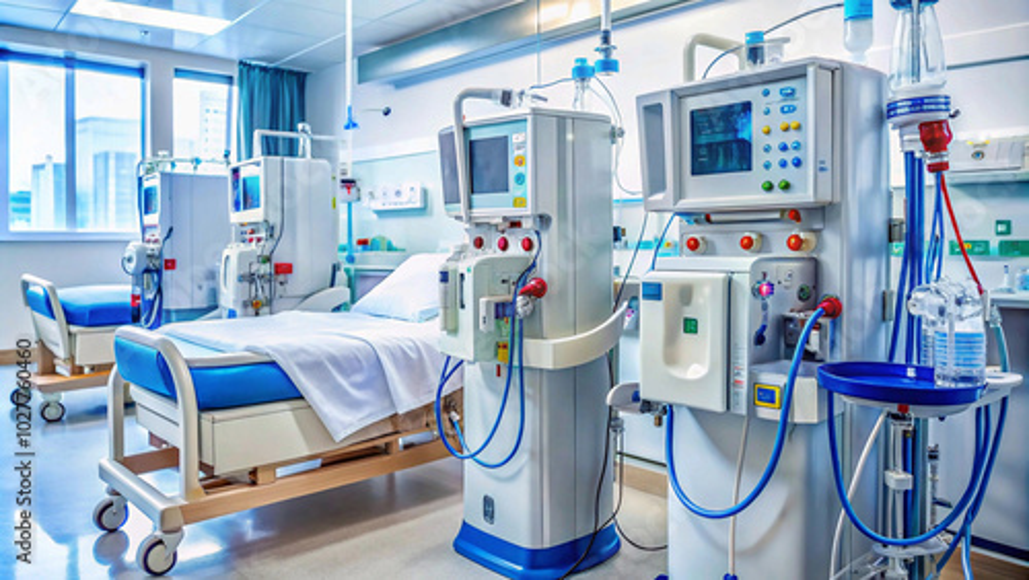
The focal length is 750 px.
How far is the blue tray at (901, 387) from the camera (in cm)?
158.8
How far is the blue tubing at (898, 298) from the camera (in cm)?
194.3
